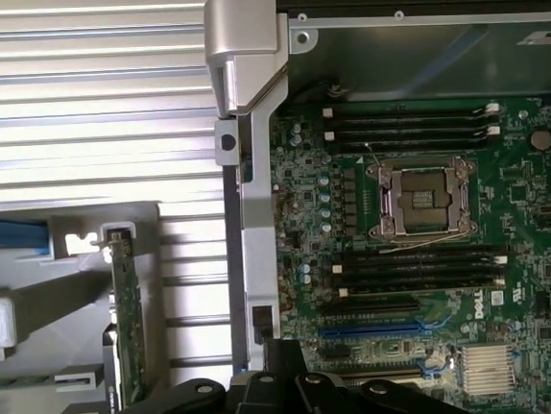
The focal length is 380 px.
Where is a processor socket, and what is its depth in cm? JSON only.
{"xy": [423, 191], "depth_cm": 34.3}
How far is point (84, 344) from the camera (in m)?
0.353
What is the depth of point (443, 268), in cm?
34.3
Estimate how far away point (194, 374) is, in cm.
36.2
